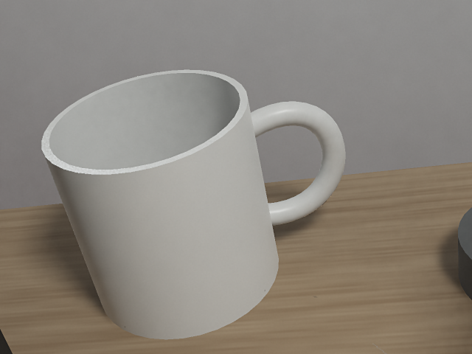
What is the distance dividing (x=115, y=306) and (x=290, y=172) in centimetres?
44.3

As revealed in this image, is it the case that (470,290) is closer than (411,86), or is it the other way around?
(470,290)

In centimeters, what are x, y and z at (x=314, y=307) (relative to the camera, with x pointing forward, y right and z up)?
(28.0, 3.2, -5.3)

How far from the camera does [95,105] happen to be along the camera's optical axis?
299 millimetres

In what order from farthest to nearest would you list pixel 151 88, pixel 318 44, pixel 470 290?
pixel 318 44 → pixel 151 88 → pixel 470 290

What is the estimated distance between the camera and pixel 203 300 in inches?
10.65

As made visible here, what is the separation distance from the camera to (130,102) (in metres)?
0.307

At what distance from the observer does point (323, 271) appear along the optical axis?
0.298 meters

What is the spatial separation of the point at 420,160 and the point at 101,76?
0.322 metres

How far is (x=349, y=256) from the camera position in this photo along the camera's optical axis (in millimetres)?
303

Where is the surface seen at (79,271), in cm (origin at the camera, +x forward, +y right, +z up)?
(32.8, -7.4, -4.5)

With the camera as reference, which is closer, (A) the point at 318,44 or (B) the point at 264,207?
(B) the point at 264,207

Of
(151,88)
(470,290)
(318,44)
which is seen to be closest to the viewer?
(470,290)

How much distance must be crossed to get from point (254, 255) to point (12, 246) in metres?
0.145

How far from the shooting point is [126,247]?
0.256 metres

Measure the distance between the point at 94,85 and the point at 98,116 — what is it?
0.385m

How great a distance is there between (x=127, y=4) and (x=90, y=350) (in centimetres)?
41.2

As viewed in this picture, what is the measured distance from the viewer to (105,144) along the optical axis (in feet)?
1.012

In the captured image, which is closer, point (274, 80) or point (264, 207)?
point (264, 207)

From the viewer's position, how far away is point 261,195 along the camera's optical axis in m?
0.279

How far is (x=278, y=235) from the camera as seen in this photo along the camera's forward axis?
324mm

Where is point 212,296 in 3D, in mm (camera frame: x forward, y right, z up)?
(271, -9, -46)
